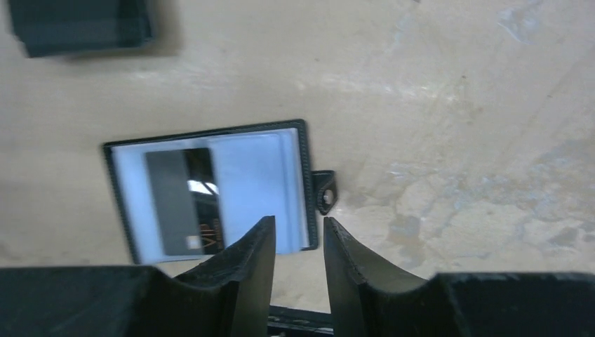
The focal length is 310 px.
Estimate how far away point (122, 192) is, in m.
0.233
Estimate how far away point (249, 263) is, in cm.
8.5
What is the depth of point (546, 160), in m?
0.228
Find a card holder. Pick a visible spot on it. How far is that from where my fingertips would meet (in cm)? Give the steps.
Where the fingertips would meet: pixel (299, 226), depth ≈ 14.8 cm
Card holder: pixel (201, 182), depth ≈ 23.1 cm
Ahead = object depth - fingertip depth = 23.1 - 14.8 = 8.3 cm
Right of the fingertips ≈ -7.5 cm
Down from the fingertips ≈ -1.9 cm
Distance = √(ahead² + right² + down²) = √(8.3² + (-7.5)² + (-1.9)²) = 11.3 cm
